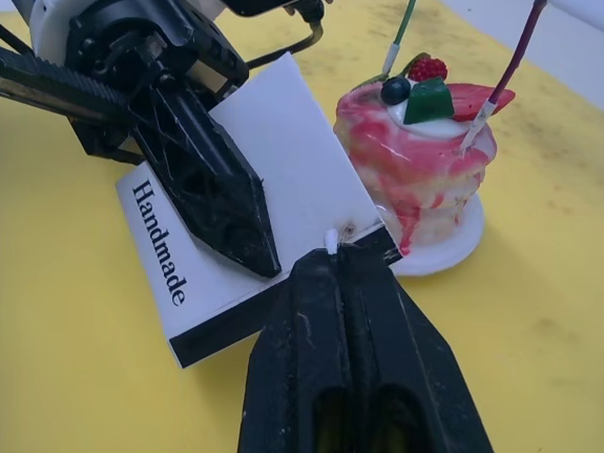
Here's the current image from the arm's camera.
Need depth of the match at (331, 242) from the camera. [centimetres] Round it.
Approximately 10 cm

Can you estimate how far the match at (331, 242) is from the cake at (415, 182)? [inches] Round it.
Approximately 4 in

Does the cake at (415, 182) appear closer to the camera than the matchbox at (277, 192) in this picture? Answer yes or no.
No

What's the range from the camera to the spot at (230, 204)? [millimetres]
Approximately 128 mm

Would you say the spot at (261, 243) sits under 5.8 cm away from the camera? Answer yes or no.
No

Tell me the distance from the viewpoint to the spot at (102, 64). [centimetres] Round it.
Approximately 14 cm

